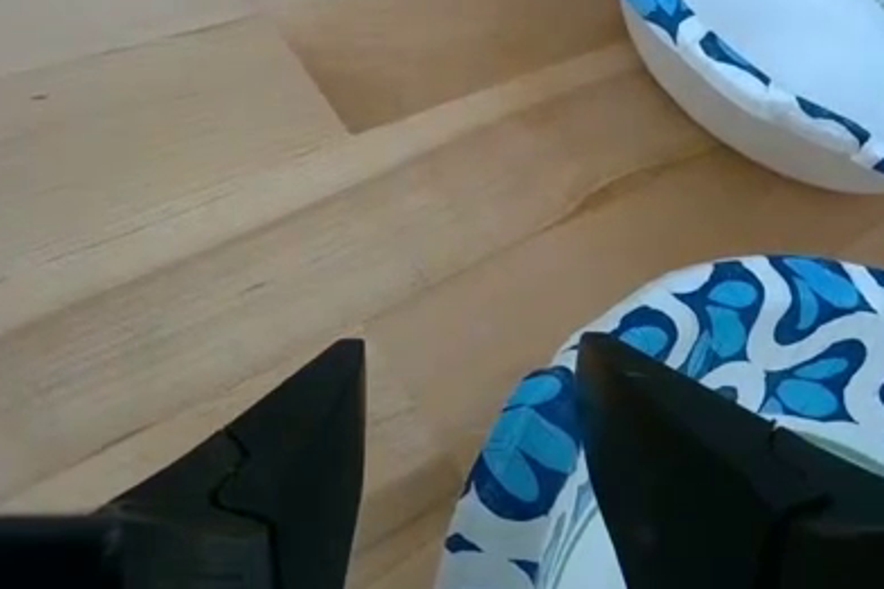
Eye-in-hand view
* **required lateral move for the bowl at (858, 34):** right
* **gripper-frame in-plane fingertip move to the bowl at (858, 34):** 15.8 centimetres right; 3.8 centimetres up
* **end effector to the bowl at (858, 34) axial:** 18.0 centimetres
